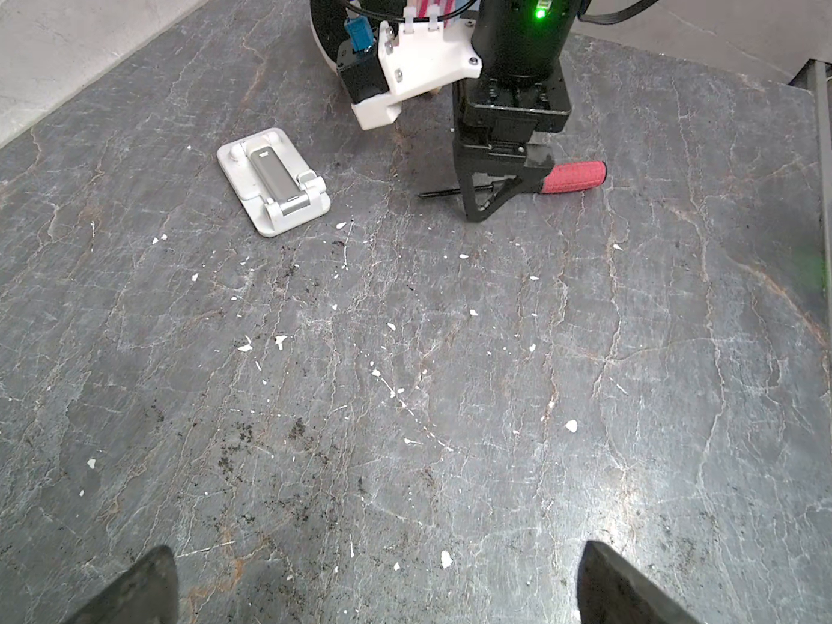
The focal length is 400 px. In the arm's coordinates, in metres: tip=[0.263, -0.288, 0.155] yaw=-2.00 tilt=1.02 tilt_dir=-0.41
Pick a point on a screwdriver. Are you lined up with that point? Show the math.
Screwdriver: at (573, 176)
Where the gripper would land, going straight down: (386, 597)
Gap right in the picture: about 0.168 m
Gap up in the picture: about 0.288 m
Picture right, in the arm's axes = (cos(yaw), sin(yaw)) = (cos(-2.00), sin(-2.00)) = (-0.416, -0.909)
Picture up, in the arm's axes = (-sin(yaw), cos(yaw)) = (0.909, -0.416)
Move = gap right * picture right + gap up * picture up = 0.168 * (-0.416, -0.909) + 0.288 * (0.909, -0.416) = (0.192, -0.273) m
New position = tip + move = (0.263, -0.288) + (0.192, -0.273) = (0.455, -0.561) m
Length of the move = sqrt(0.192^2 + (-0.273)^2) = 0.334 m
Lined up (within 0.02 m)? 0.334 >= 0.02, so no
